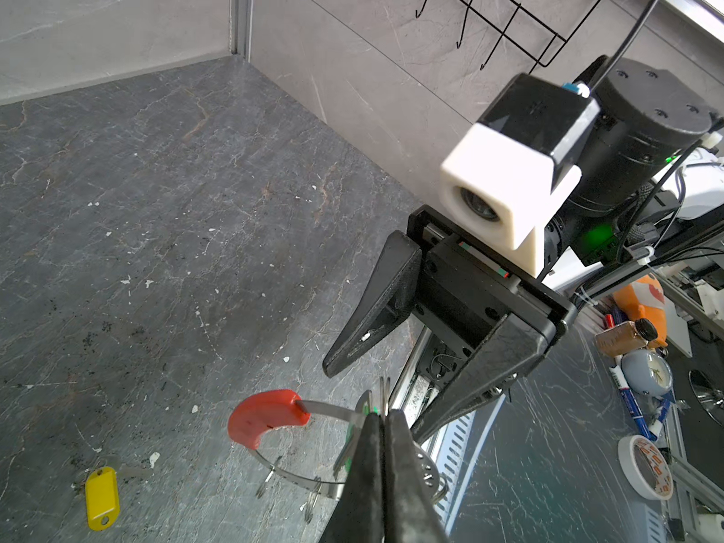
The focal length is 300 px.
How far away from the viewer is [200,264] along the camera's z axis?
0.46 meters

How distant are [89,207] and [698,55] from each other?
88.9 cm

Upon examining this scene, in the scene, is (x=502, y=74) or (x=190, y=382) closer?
(x=190, y=382)

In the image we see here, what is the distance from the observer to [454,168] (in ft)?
0.31

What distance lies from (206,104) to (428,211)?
0.64 meters

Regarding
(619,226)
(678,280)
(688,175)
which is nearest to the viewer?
(619,226)

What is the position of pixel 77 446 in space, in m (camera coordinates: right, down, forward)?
(-0.279, 0.161, 0.332)

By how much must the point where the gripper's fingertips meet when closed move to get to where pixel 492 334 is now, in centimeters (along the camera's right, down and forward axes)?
(5.3, -2.0, 4.0)

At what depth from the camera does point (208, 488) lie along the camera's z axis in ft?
1.14

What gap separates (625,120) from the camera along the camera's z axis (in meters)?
0.13

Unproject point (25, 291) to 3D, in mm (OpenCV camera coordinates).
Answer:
(-382, 21, 381)

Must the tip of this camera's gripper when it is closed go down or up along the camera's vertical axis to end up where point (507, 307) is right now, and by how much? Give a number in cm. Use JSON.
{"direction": "up", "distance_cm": 3.1}

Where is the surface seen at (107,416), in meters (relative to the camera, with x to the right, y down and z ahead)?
(-0.265, 0.142, 0.350)

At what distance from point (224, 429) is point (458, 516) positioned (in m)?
0.32

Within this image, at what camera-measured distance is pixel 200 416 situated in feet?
1.23

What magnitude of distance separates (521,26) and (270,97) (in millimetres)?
536

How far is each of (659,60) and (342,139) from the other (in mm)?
584

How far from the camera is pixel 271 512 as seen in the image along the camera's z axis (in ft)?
1.15

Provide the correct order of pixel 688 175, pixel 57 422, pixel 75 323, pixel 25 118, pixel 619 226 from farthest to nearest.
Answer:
1. pixel 25 118
2. pixel 75 323
3. pixel 57 422
4. pixel 688 175
5. pixel 619 226

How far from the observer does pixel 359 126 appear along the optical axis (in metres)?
0.76

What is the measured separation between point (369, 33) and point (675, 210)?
0.63 metres

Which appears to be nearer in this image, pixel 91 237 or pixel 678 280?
pixel 91 237

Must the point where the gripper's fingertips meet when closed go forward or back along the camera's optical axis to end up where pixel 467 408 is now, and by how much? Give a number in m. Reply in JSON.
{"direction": "forward", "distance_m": 0.045}

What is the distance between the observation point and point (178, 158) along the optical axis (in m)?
0.54

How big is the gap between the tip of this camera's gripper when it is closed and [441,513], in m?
0.40

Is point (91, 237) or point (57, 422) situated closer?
point (57, 422)

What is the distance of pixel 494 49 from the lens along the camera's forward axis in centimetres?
51.5
